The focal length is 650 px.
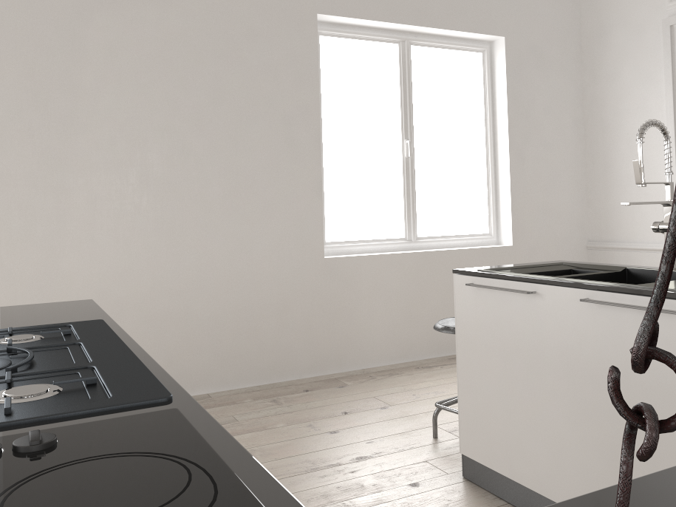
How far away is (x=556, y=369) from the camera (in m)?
2.32

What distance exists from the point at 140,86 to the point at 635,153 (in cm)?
394

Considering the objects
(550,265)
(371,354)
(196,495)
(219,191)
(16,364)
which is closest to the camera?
(196,495)

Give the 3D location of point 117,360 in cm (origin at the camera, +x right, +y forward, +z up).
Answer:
(-40, 121, -19)

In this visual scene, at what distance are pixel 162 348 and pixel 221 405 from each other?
1.78 ft

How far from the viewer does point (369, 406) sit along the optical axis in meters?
3.95

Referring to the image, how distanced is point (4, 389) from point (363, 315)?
3905 mm

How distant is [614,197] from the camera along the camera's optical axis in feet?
18.3

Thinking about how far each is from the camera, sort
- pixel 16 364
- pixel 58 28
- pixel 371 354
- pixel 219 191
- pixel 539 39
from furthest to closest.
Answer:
pixel 539 39 > pixel 371 354 > pixel 219 191 > pixel 58 28 > pixel 16 364

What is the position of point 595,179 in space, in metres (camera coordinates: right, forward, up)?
(2.30, 5.75, 0.66)

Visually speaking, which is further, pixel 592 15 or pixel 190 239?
pixel 592 15

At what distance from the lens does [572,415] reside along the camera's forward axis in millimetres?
2265

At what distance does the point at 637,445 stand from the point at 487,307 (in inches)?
30.5

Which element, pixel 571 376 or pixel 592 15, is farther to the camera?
pixel 592 15

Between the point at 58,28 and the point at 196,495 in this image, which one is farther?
the point at 58,28

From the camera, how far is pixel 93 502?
0.61 meters

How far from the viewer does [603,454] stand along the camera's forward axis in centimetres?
216

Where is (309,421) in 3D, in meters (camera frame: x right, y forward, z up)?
(-0.15, 3.70, -0.92)

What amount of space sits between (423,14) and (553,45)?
138 centimetres

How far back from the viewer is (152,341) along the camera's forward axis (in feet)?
13.8

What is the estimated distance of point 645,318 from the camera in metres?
0.24

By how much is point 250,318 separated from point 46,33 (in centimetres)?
219

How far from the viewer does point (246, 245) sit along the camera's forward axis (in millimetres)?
4453
